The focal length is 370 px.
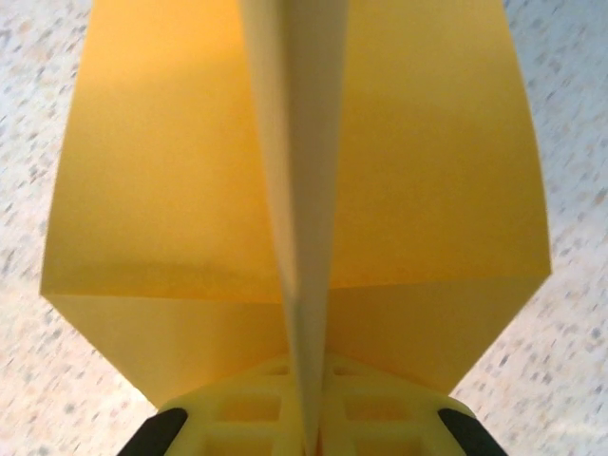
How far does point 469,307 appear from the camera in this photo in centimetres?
8.3

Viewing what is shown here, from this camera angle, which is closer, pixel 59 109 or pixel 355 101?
pixel 355 101

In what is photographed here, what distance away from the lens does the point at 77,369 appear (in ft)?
0.540

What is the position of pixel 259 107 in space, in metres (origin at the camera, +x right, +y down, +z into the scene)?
(-0.010, -0.028, 0.084)

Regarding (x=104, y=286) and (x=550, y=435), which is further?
(x=550, y=435)

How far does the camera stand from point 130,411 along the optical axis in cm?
16.4

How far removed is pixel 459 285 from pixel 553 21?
112mm

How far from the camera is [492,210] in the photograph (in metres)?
0.082

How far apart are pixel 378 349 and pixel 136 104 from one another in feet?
0.260

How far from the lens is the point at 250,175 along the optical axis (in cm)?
8.5

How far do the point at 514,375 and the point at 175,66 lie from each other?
0.159 metres

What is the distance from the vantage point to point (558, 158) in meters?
0.135

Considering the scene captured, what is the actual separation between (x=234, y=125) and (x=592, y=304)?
146mm

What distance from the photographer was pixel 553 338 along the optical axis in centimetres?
14.2

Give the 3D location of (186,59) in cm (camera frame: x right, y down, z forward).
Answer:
(-2.7, -3.9, 8.4)

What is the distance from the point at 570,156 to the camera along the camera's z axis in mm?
134
